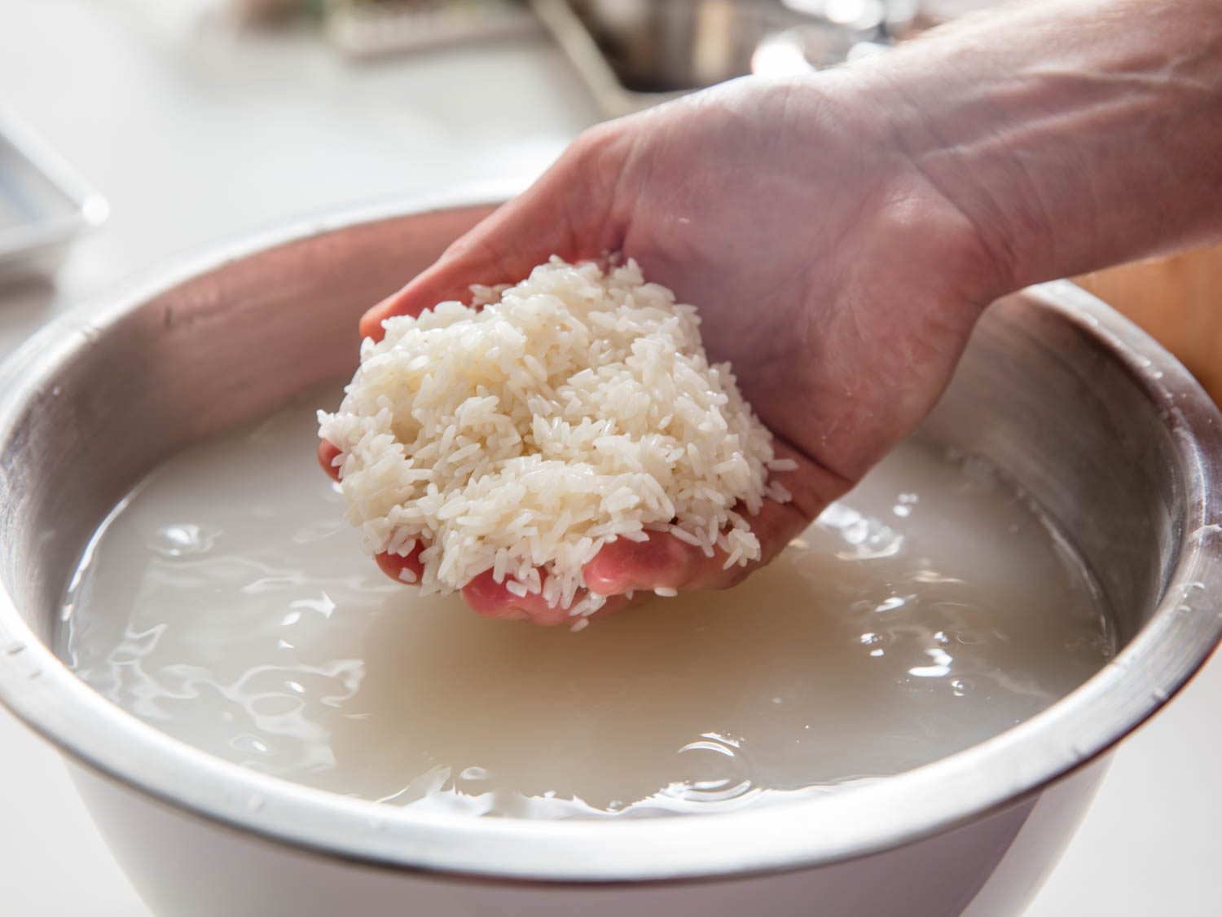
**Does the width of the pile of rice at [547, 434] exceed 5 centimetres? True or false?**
true

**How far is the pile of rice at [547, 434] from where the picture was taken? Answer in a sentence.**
The camera is separated from the pile of rice at [547, 434] by 17.5 inches.

